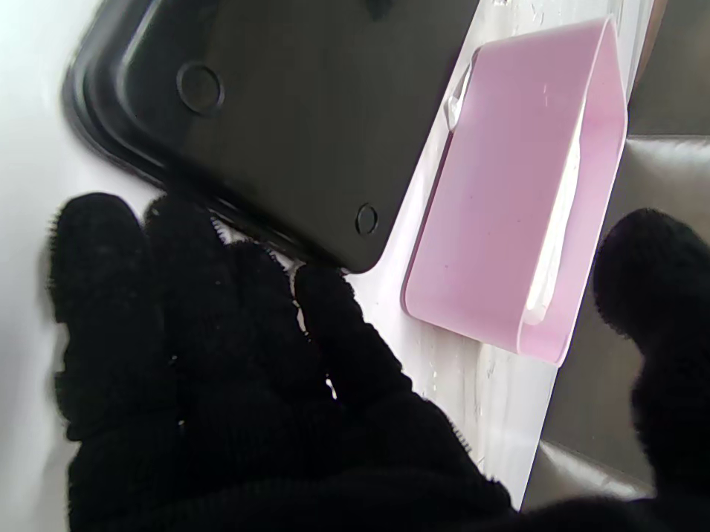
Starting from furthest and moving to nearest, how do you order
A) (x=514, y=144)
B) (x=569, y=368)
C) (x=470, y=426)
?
(x=569, y=368) → (x=470, y=426) → (x=514, y=144)

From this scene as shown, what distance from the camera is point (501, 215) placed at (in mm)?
194

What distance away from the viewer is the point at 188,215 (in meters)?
0.10

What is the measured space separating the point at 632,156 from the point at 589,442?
355mm

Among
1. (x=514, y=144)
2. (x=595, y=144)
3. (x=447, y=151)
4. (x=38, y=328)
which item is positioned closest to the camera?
(x=38, y=328)

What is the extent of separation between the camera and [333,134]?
13.0cm

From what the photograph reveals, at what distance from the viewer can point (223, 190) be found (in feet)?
0.34

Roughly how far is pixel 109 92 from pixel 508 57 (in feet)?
0.64

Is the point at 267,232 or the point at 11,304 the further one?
the point at 267,232

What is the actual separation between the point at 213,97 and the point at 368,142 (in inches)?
2.40

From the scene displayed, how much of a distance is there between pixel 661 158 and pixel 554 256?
37.3 cm

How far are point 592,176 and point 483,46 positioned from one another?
121 mm

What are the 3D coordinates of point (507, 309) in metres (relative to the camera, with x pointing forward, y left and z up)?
(0.183, -0.068, -0.019)

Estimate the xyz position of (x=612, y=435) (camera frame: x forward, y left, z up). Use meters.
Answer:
(0.467, -0.291, -0.192)

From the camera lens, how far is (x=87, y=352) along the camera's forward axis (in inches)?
2.80

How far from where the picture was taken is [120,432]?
0.07 meters

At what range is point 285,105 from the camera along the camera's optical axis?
114 millimetres

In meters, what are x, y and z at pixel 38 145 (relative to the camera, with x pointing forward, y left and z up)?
(0.092, 0.074, 0.028)

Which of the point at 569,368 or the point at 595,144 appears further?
the point at 569,368

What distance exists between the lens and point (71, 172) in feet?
0.32

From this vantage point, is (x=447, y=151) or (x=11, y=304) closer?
(x=11, y=304)

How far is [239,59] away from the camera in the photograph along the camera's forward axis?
100mm
